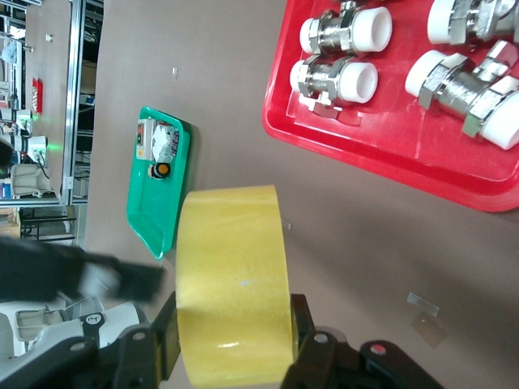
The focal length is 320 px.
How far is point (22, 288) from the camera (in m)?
0.20
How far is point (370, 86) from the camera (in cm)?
34.0
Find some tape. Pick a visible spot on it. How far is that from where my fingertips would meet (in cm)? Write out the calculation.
Where the fingertips would meet: at (240, 310), depth ~ 16.4 cm
Tape: at (233, 295), depth ~ 13.5 cm
Ahead = object depth - fingertip depth = 13.5 - 16.4 = -2.9 cm
Right of the fingertips ~ -0.1 cm
Down from the fingertips ~ -1.7 cm
Straight-line distance = sqrt(ahead**2 + right**2 + down**2) = sqrt((-2.9)**2 + (-0.1)**2 + (-1.7)**2) = 3.4 cm
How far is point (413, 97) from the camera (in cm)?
32.0
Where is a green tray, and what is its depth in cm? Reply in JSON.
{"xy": [154, 198], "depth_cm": 81.9}
